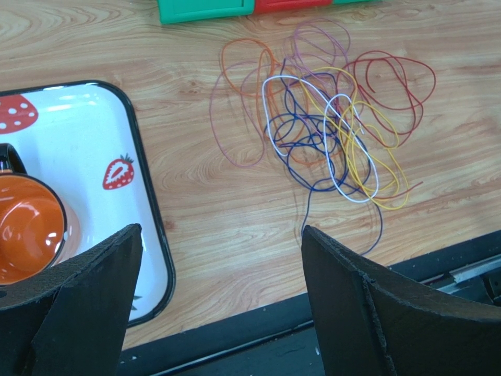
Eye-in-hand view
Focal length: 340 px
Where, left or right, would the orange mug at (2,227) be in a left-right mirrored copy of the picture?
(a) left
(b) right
(b)

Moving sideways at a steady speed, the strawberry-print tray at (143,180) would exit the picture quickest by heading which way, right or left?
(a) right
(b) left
(b)

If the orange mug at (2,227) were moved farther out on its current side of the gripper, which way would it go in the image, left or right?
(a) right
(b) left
(b)

